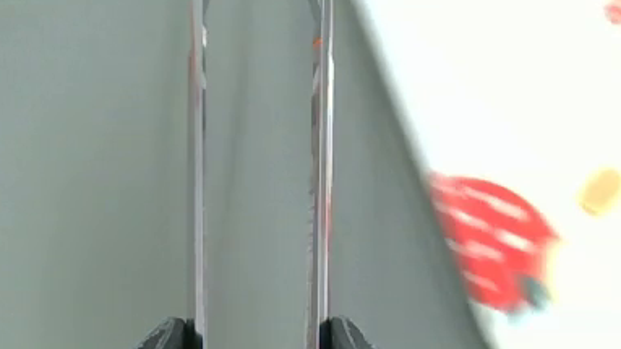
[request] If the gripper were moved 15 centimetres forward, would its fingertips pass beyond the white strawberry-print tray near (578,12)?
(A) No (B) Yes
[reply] (A) No
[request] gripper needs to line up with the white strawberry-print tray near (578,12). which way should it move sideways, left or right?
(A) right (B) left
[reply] (A) right
